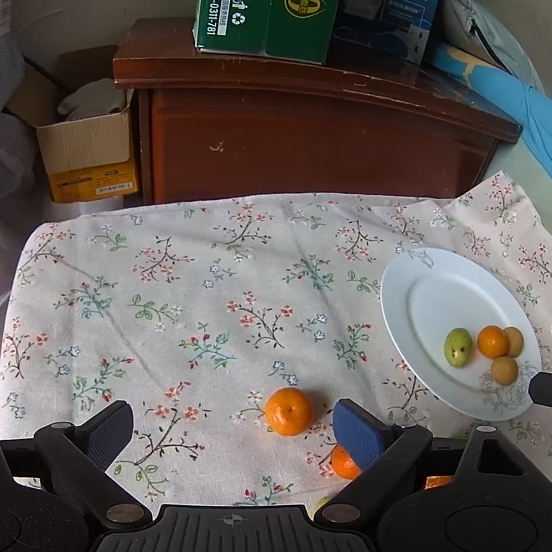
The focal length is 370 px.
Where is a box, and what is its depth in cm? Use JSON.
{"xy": [268, 14], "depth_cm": 22.9}
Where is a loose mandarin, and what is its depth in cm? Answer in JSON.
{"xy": [289, 410], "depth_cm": 23.5}
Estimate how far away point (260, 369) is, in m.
0.28
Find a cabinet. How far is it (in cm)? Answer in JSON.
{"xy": [308, 139], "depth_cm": 34.7}
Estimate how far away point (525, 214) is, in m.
0.35
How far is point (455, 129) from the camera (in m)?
0.35
